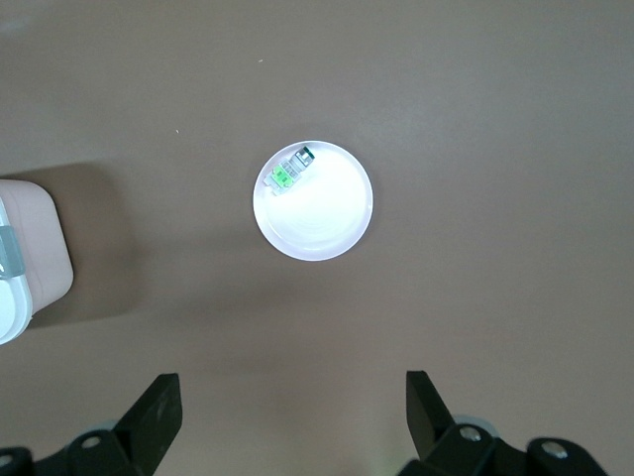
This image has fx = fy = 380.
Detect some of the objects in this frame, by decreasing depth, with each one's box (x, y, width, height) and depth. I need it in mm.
white plate: [254, 141, 118, 120]; 607 mm
white plastic container: [0, 179, 73, 166]; 533 mm

